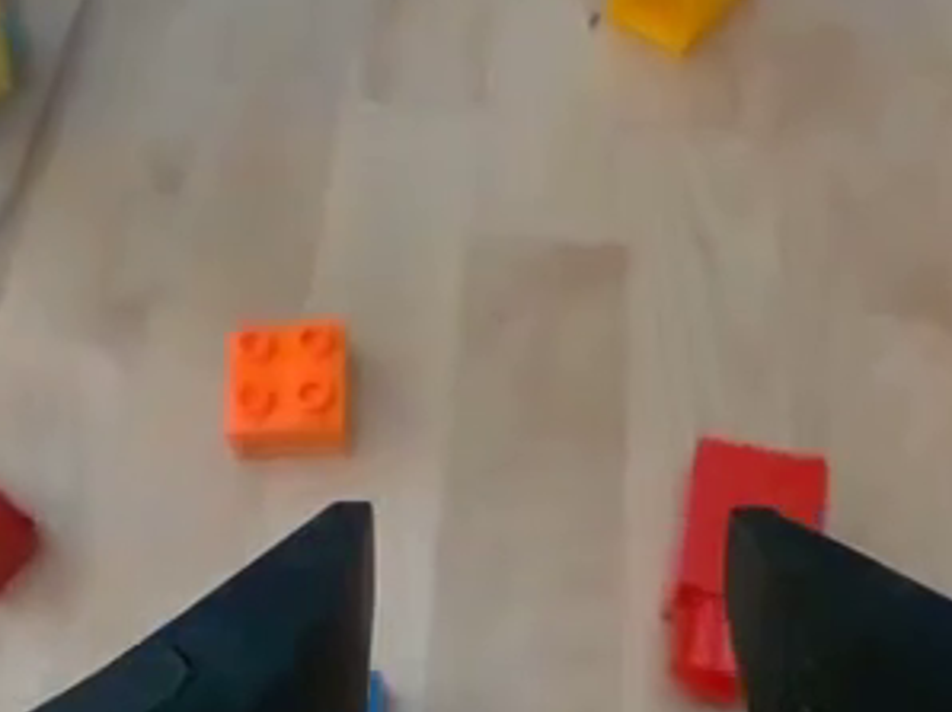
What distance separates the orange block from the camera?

0.277 meters

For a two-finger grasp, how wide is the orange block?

0.031 meters

